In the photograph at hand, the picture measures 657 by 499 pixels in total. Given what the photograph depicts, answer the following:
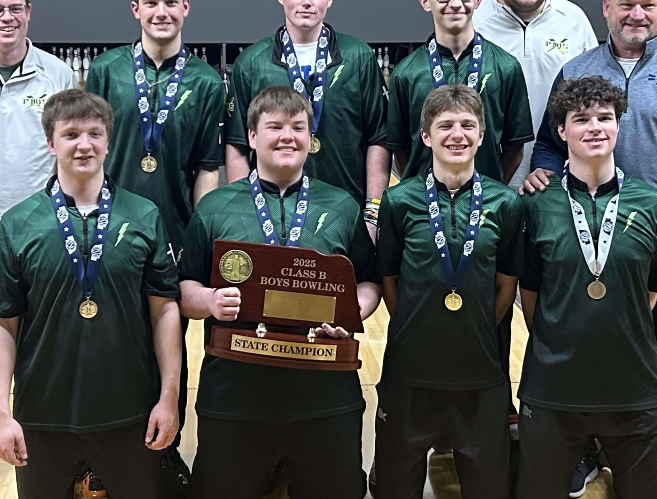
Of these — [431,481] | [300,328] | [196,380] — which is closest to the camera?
[300,328]

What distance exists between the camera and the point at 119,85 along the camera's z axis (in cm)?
275

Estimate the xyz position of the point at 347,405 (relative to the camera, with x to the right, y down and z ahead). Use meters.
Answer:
(0.05, 0.42, 2.59)

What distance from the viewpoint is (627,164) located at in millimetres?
2719

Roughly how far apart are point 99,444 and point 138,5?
4.09 feet

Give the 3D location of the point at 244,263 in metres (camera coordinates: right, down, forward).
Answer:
(-0.21, 0.04, 2.40)

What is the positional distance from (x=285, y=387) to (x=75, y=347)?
55cm

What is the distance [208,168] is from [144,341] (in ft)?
1.96

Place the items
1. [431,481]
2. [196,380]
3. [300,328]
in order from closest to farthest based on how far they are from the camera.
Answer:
[300,328]
[431,481]
[196,380]

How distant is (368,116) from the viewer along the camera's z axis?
292cm

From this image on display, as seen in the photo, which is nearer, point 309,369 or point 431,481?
point 309,369

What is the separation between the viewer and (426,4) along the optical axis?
9.25 ft

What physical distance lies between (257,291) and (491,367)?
0.68 metres

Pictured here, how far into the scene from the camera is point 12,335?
8.16ft

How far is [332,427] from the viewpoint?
2.58 meters

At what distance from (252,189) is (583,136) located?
89 centimetres

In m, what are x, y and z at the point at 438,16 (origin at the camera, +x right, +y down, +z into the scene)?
(0.32, -0.68, 2.74)

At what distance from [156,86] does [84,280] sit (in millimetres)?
658

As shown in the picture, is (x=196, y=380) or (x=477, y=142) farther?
(x=196, y=380)

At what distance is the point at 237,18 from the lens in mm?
8745

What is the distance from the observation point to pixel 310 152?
2881 millimetres

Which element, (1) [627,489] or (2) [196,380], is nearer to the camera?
(1) [627,489]

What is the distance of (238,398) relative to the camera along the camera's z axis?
2541 millimetres
